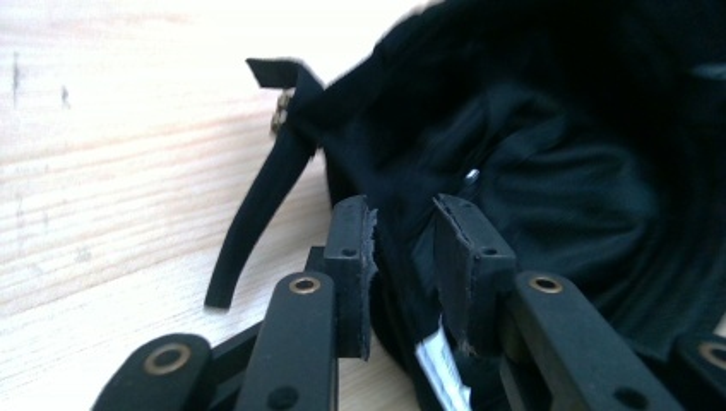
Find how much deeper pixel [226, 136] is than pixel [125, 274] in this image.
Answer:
Around 5cm, I think.
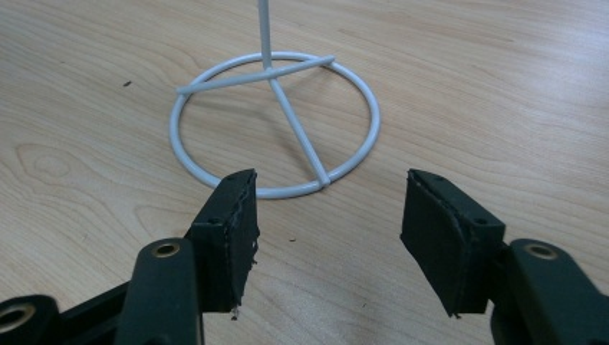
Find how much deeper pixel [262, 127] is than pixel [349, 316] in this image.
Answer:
Around 7cm, I think.
